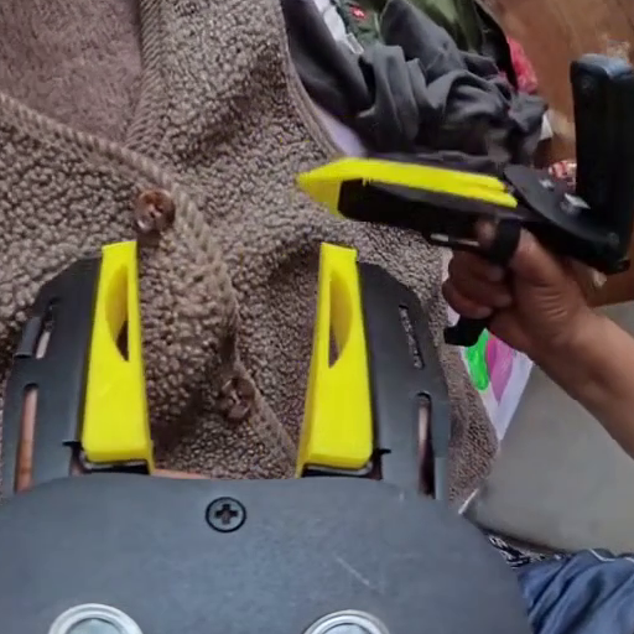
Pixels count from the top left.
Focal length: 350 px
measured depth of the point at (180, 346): 14.9 cm
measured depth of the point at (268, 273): 20.6 cm
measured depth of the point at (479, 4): 50.0 cm
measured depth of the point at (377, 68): 28.4 cm
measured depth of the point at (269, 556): 5.0 cm
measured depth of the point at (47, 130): 11.4 cm
